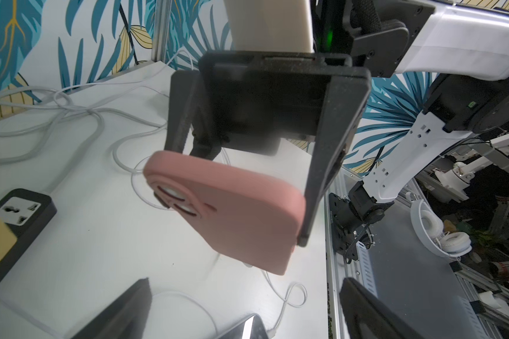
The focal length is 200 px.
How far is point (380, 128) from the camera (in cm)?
71.0
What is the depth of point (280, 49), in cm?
13.0
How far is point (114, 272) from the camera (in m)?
0.29
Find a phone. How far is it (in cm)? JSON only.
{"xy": [242, 207], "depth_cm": 8.0}
